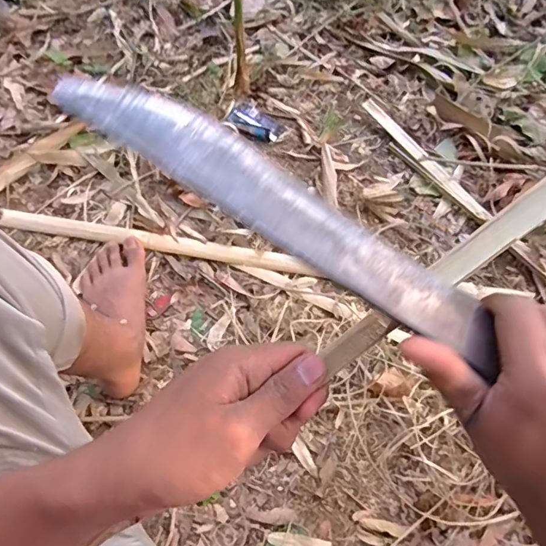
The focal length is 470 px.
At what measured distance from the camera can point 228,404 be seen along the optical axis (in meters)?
0.219

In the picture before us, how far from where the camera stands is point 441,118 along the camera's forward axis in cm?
95.9

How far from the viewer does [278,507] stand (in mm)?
594

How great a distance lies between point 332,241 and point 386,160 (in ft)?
2.416

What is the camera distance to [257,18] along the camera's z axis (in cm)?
105.7

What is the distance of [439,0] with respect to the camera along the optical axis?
3.774 ft

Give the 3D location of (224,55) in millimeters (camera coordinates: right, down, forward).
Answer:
(-101, -453, 991)

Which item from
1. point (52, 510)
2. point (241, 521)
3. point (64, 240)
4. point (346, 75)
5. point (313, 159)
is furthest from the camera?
point (346, 75)

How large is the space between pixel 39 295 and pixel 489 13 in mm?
1204

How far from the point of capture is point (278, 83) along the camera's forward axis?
0.965 meters

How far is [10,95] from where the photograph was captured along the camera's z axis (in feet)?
2.967

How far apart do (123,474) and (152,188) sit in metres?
0.656

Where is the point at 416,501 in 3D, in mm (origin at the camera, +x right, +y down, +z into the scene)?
(197, 313, 624)

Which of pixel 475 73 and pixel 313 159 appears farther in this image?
pixel 475 73

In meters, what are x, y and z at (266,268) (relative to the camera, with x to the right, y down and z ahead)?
(-0.011, -0.007, 0.765)

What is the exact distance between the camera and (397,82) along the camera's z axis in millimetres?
1017

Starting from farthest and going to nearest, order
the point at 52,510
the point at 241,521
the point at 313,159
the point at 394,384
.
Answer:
the point at 313,159 → the point at 394,384 → the point at 241,521 → the point at 52,510

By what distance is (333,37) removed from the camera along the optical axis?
1.064 meters

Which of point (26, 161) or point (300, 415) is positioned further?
point (26, 161)

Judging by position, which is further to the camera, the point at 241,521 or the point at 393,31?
the point at 393,31

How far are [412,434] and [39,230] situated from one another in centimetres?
66.1

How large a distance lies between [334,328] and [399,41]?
734 millimetres

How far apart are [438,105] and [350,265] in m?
0.895
